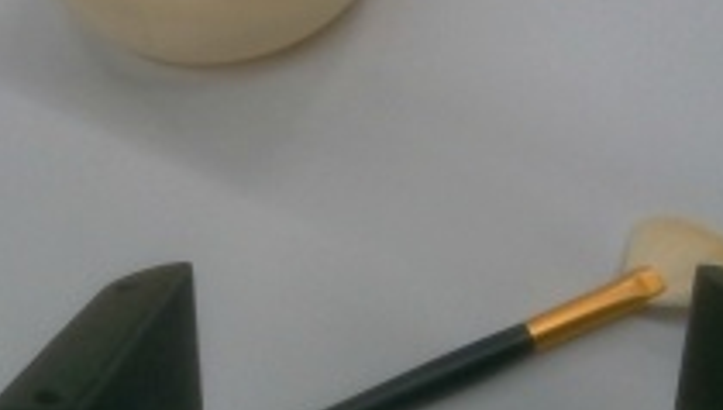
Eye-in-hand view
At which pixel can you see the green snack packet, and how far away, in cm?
There isn't a green snack packet in this view.
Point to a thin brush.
418,377
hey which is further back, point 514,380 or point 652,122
Point 652,122.
